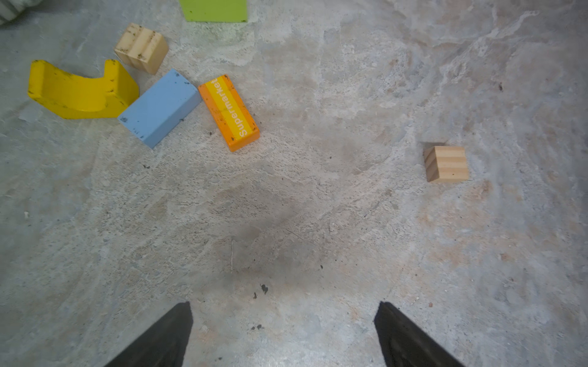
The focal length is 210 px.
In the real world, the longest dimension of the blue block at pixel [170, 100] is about 6.0 cm.
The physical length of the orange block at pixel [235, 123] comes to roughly 6.1 cm.
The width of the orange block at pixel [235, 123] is 2.7 cm.
